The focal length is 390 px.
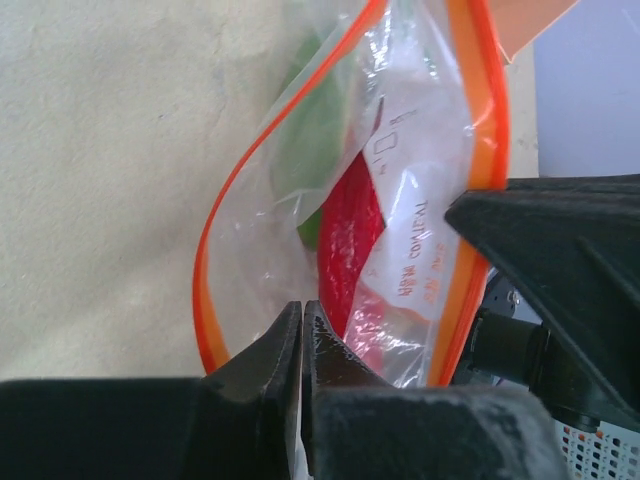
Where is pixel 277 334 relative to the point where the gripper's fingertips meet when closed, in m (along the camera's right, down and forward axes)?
(-0.005, 0.000, -0.041)

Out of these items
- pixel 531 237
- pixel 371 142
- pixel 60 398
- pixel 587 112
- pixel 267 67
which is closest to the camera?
pixel 60 398

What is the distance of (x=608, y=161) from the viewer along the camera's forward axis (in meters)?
0.513

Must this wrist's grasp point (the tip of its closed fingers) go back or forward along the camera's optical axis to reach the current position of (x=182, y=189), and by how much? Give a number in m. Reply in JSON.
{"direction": "forward", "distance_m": 0.038}

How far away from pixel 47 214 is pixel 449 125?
0.151 metres

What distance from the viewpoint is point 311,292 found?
234 mm

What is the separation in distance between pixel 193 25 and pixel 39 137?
0.278 feet

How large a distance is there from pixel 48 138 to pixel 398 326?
0.501 ft

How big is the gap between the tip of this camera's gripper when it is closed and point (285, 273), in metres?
0.079

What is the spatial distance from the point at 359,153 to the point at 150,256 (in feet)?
0.351

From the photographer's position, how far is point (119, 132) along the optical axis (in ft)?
0.537

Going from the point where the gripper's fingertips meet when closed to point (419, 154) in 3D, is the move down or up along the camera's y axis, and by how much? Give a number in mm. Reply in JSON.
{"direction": "up", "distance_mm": 55}

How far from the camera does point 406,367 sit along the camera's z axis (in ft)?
0.496

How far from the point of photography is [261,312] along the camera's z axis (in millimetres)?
224

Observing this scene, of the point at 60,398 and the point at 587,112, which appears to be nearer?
the point at 60,398

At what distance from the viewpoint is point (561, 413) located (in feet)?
1.061

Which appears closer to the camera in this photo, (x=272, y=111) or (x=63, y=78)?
(x=63, y=78)

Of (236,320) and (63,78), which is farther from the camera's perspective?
(236,320)

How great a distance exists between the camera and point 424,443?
0.030m

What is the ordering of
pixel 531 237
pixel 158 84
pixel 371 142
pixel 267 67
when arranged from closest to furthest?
pixel 531 237, pixel 371 142, pixel 158 84, pixel 267 67

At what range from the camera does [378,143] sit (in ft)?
0.460

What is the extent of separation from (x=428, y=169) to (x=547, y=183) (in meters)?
0.035

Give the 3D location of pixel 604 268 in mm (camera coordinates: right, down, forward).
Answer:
(75, 7, 103)

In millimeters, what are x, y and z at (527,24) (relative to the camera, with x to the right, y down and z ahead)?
(172, -186, 326)

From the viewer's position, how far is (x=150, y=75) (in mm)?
169

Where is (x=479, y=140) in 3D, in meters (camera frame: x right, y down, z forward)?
(0.045, -0.030, 0.114)

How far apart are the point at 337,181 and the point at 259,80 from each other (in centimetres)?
8.5
